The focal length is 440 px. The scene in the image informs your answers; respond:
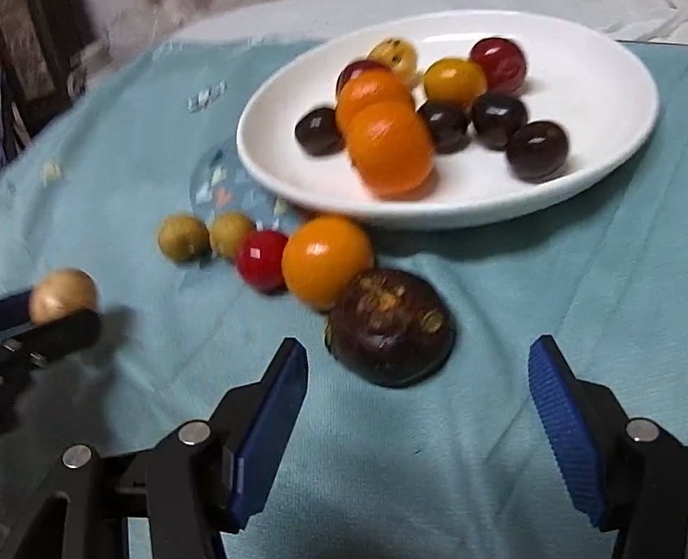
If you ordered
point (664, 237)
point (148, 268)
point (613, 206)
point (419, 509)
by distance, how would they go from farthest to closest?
point (148, 268), point (613, 206), point (664, 237), point (419, 509)

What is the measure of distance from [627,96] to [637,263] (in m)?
0.122

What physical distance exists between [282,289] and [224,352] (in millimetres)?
41

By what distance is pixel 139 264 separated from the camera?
250mm

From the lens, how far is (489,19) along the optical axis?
297 millimetres

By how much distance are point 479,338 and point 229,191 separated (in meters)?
0.176

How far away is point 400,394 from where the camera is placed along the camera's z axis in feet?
0.512

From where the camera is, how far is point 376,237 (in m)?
0.208

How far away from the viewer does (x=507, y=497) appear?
11.7 cm

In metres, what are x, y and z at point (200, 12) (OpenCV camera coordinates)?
(-0.488, -0.808, 1.149)

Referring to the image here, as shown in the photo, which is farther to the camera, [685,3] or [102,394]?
[685,3]

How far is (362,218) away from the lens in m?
0.179

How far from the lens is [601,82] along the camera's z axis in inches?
8.83

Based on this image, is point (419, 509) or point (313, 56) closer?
point (419, 509)

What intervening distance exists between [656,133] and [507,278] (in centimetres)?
12.2

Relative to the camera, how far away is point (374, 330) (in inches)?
6.01

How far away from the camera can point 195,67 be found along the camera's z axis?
46.2 centimetres

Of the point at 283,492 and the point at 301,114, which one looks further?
the point at 301,114

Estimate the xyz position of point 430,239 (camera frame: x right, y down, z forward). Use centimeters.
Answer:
(3.9, -1.8, 19.7)

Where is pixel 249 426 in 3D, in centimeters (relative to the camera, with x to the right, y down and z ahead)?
(-1.9, 2.9, 8.3)

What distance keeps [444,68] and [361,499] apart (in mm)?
225

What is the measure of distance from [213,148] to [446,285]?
0.691 ft

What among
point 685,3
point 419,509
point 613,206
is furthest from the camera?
point 685,3
